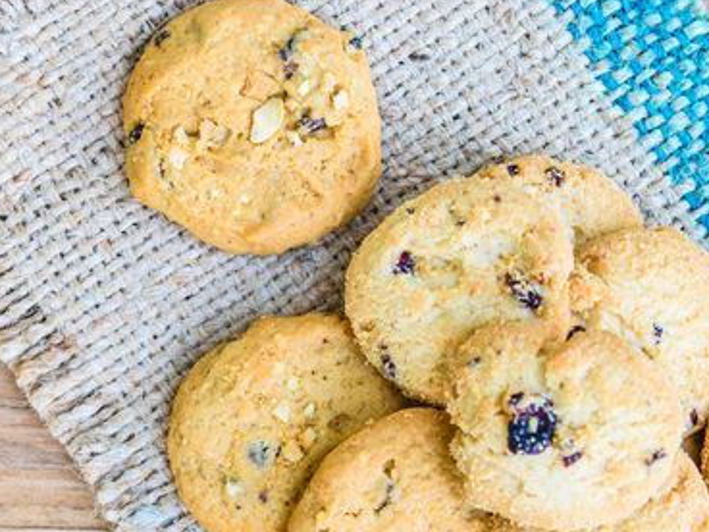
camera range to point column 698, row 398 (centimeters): 44.6
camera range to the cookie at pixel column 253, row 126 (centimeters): 45.3
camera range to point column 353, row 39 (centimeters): 46.6
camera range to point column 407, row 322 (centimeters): 43.8
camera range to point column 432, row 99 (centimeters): 47.6
